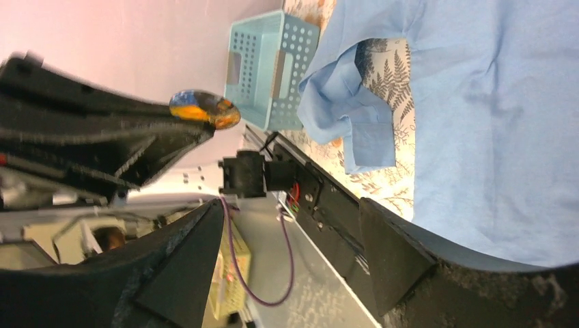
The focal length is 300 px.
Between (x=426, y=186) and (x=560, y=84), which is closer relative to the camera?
(x=560, y=84)

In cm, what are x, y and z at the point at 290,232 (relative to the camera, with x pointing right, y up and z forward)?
(-0.4, -13.8, 62.5)

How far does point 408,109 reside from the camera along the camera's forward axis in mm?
367

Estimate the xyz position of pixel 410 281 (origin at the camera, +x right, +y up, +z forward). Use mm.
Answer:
(34, -33, 84)

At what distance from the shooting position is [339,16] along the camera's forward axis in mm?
438

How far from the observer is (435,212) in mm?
316

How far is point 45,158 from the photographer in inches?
7.07

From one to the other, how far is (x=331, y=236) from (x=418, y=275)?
42.8cm

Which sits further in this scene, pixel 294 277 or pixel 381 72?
pixel 294 277

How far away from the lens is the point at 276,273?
685 mm

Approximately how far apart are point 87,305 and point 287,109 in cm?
51.1

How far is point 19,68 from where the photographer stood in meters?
0.17

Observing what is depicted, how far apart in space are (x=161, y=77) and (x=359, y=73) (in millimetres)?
502

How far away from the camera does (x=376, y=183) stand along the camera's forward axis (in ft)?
1.36

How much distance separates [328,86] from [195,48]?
1.396 ft

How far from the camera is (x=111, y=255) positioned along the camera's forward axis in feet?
0.26

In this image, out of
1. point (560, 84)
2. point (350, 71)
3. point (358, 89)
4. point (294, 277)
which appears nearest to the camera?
point (560, 84)

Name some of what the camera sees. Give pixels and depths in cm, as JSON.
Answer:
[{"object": "brooch", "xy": [205, 109], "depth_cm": 18.6}]
